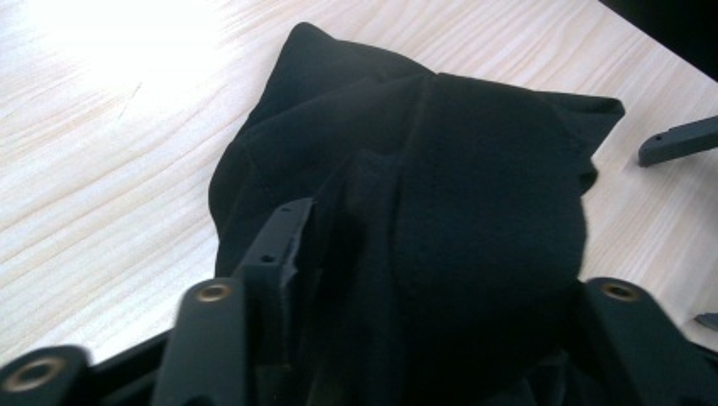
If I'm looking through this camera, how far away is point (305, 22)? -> 22.9 centimetres
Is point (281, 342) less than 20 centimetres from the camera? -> Yes
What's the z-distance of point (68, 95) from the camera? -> 19.6 centimetres
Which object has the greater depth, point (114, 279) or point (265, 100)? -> Point (265, 100)
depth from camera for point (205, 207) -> 18.2 centimetres
